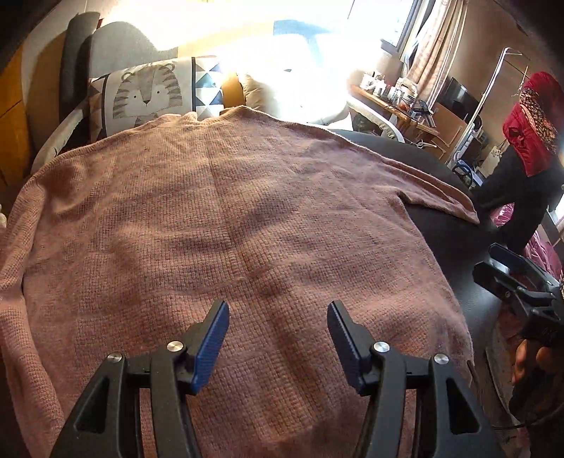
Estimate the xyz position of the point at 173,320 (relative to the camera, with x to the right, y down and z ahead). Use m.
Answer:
(-0.069, 0.051, 0.124)

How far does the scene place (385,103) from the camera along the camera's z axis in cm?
94.5

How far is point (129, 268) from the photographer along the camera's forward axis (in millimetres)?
139

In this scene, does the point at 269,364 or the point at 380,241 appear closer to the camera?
the point at 269,364

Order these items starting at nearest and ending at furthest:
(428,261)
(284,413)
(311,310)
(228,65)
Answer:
(284,413)
(311,310)
(428,261)
(228,65)

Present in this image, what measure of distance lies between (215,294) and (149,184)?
14.7 cm

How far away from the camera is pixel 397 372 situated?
5.7 cm

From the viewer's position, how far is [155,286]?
0.136 metres

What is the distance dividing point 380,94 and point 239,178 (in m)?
1.305

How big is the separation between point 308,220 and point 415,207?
217 millimetres

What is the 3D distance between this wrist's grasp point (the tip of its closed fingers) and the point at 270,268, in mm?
45

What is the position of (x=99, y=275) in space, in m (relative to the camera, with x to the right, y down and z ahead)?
(-0.142, 0.026, 0.127)

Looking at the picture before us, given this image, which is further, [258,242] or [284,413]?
[258,242]

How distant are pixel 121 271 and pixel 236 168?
6.87 inches

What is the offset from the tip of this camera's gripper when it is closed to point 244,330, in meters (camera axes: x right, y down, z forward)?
(-0.022, 0.023, 0.003)

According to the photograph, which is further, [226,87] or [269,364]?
[226,87]

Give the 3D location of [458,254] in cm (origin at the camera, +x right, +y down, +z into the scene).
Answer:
(28.8, 2.0, 26.4)

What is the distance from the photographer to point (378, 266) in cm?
20.2

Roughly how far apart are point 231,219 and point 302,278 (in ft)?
0.286

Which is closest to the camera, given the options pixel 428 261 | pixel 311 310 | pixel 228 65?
pixel 311 310

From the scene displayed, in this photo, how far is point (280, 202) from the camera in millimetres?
232

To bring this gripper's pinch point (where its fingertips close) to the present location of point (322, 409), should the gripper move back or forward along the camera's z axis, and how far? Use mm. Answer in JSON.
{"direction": "back", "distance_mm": 25}

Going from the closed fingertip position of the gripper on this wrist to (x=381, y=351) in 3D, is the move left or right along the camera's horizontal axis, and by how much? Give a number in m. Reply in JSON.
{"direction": "right", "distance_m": 0.039}

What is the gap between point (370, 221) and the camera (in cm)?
24.7

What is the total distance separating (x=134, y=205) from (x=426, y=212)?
417mm

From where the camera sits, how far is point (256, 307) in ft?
0.491

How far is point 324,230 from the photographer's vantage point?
0.219 metres
